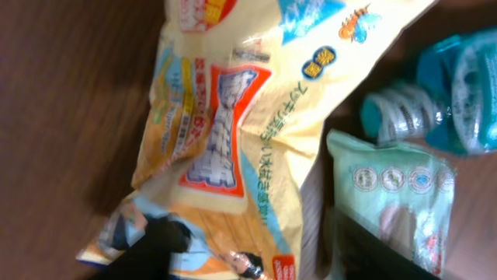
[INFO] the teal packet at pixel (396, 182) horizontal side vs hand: right
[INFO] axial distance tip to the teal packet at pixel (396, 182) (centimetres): 5.5
